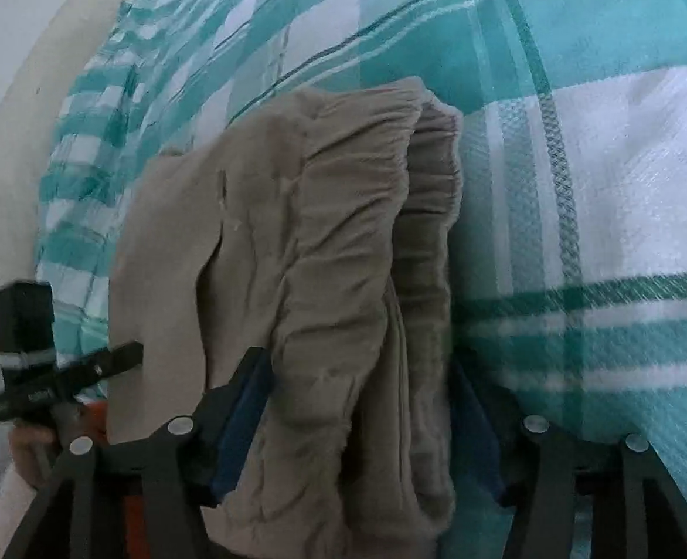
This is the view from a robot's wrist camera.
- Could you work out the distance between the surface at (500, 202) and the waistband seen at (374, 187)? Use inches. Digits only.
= 1.7
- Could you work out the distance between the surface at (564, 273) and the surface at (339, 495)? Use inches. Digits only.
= 3.8
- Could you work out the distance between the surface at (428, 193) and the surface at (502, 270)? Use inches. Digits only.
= 1.4
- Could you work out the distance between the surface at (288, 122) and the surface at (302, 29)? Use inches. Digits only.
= 6.9
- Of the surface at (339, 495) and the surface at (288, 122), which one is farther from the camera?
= surface at (288, 122)
